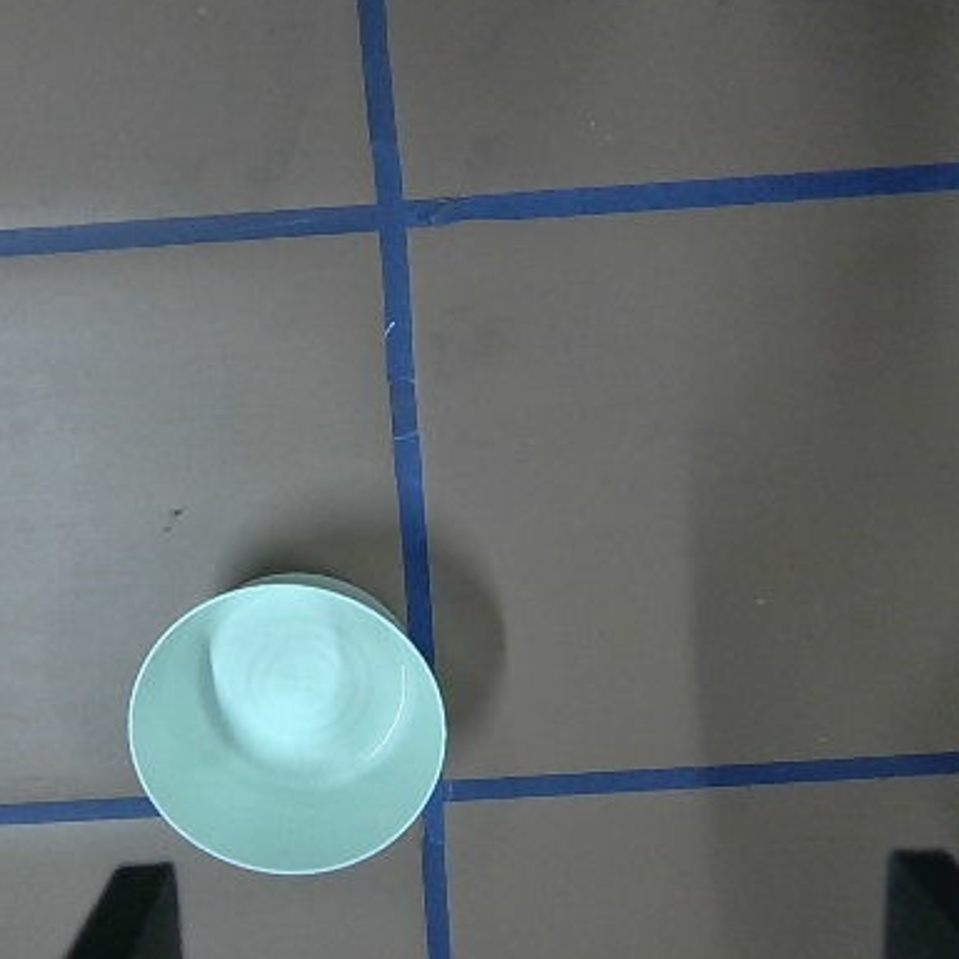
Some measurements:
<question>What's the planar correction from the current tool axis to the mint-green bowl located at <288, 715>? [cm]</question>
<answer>left 7.5; down 8.0</answer>
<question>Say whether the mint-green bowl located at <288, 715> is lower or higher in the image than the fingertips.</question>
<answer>higher</answer>
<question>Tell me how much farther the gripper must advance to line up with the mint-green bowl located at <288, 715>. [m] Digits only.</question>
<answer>0.310</answer>
